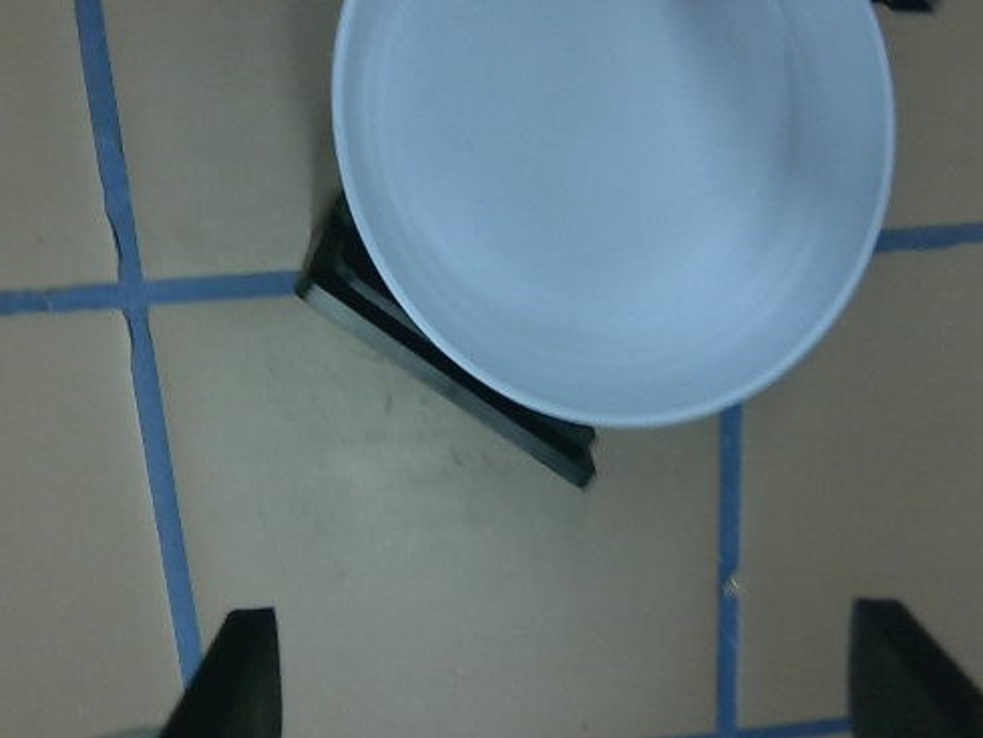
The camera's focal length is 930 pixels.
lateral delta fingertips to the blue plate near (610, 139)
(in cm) Close to 3.3 cm right.
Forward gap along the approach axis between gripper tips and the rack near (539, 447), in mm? Approx. 153 mm.
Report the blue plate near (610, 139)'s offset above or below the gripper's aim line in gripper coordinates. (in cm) It's 9.3 cm up in the gripper's frame.
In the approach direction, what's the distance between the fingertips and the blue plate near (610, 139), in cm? Around 19.8 cm to go.
